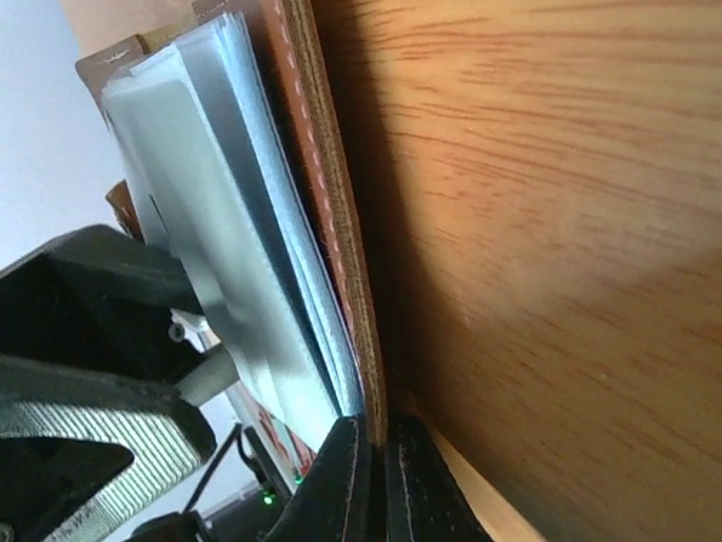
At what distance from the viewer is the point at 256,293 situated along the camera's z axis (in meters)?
0.106

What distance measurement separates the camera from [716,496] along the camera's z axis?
4.8 centimetres

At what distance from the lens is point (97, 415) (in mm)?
112

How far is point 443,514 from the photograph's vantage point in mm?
63

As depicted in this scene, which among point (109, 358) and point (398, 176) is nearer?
point (398, 176)

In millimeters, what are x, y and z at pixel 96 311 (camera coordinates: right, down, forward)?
(-78, 12, 168)

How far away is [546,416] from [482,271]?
0.019m

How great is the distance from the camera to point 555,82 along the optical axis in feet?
0.138

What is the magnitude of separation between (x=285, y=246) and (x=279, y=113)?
2.1 centimetres

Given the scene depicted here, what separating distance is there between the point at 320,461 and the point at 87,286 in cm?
11.7

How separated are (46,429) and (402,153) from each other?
0.310 feet

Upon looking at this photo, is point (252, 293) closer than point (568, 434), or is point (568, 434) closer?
point (568, 434)

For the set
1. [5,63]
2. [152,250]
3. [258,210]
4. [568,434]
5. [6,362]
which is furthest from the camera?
[5,63]

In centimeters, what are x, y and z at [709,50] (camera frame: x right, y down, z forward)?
(2.0, -1.3, 3.1)

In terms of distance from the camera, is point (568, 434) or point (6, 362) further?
point (6, 362)

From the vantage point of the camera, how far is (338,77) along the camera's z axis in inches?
2.88

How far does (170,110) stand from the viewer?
4.00 inches

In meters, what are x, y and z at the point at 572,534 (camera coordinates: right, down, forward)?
(0.028, 0.035, 0.075)

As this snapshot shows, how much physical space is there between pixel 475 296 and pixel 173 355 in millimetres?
136

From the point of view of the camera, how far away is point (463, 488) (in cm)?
10.4

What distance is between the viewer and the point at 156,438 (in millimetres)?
113

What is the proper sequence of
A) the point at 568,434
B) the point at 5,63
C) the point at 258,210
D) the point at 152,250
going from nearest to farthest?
the point at 568,434 < the point at 258,210 < the point at 152,250 < the point at 5,63

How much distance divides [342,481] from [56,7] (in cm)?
64.3
